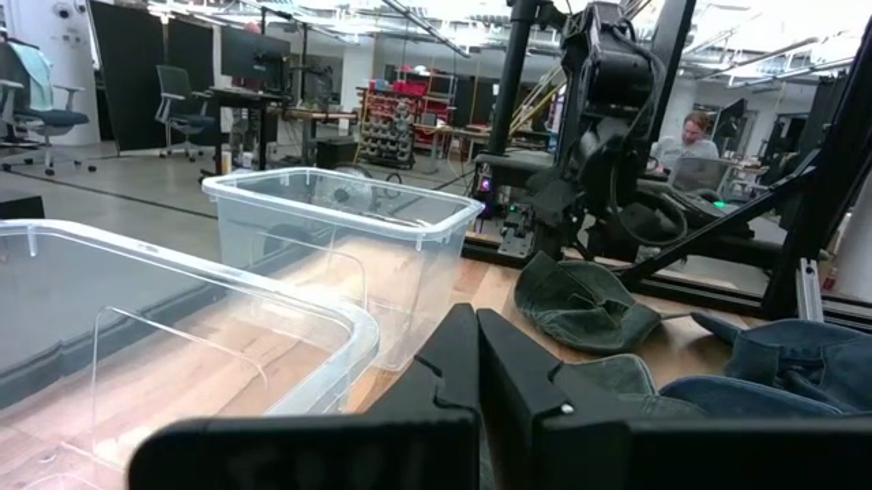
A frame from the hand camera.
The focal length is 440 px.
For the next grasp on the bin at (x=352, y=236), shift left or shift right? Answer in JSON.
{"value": "left"}
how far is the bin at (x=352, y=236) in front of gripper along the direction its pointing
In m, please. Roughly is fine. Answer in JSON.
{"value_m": 0.28}
